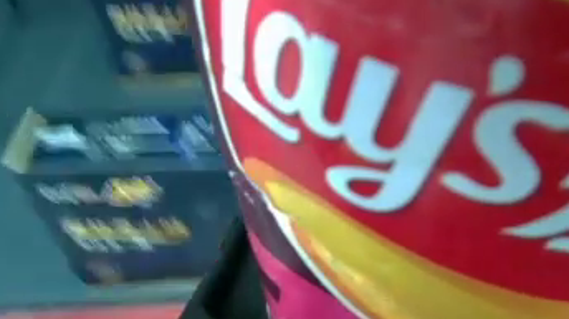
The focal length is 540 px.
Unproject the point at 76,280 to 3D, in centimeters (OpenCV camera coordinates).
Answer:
(-12.1, 7.2, 34.4)

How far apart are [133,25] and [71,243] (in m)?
0.184

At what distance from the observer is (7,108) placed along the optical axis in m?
0.455

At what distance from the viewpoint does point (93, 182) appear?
0.879 feet

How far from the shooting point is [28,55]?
1.635 ft

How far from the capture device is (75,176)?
10.40 inches

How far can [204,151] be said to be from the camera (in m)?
0.269

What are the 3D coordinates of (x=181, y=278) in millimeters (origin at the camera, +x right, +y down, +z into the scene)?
(-57, 68, 318)

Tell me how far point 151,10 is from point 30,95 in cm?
13.1

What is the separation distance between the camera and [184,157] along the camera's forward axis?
26.8cm

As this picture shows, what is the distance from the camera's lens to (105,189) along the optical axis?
10.65 inches

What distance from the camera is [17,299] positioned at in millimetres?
340

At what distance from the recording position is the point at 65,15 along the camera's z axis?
518 millimetres

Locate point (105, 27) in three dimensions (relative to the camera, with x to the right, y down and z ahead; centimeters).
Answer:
(-12.6, -9.5, 41.7)
